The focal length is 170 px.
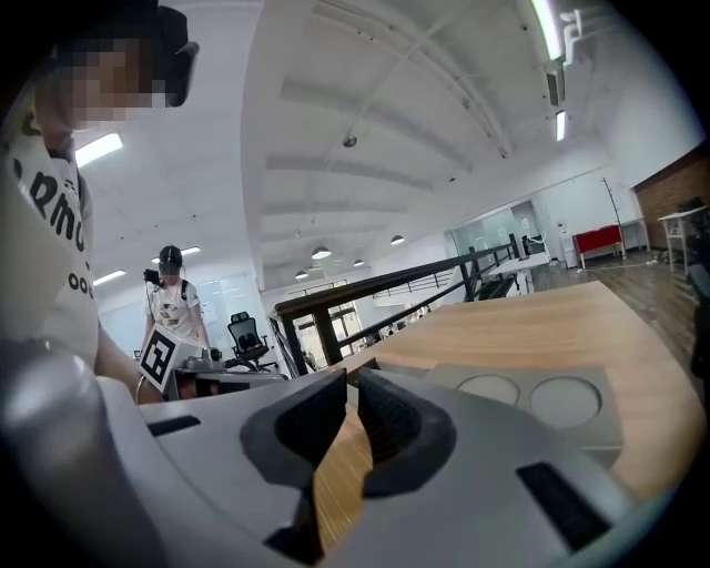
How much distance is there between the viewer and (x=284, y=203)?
10.653 feet

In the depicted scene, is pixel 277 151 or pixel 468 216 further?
pixel 468 216

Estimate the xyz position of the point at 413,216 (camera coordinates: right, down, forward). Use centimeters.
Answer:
(159.3, -185.9, 425.9)

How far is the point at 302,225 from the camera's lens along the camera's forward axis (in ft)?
13.293

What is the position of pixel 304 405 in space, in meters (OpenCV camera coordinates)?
(-0.024, 0.057, 0.068)

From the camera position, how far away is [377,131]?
2004 millimetres

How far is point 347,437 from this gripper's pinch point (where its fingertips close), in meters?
0.183

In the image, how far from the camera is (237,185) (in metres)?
2.487

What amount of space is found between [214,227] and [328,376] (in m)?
4.988

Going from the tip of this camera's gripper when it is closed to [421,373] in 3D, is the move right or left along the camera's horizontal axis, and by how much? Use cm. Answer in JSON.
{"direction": "right", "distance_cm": 12.6}

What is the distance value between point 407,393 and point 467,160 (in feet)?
13.352

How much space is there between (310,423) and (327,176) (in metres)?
3.452

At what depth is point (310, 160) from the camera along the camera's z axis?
2.384m

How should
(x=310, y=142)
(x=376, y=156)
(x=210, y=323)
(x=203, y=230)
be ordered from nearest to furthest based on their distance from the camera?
(x=310, y=142), (x=376, y=156), (x=203, y=230), (x=210, y=323)

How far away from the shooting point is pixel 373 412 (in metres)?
0.090

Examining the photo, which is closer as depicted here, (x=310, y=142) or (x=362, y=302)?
(x=310, y=142)

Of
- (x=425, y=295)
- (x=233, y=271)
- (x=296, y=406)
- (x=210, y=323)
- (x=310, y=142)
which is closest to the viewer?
(x=296, y=406)

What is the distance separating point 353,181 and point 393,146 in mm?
995

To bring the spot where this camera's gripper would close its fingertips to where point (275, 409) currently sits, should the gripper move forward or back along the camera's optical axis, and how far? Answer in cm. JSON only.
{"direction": "back", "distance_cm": 5.1}

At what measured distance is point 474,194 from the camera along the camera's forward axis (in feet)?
11.137

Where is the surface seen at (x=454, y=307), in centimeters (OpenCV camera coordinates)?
(52.2, 12.0, 80.4)

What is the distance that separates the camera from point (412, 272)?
962 mm

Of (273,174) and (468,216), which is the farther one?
(468,216)

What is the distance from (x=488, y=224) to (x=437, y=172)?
2927 millimetres

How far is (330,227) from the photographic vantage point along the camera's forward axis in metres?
4.317

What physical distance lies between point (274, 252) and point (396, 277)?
4.810 metres

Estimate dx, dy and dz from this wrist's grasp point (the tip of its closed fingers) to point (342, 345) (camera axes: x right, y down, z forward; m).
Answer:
(-0.049, 0.217, 0.616)
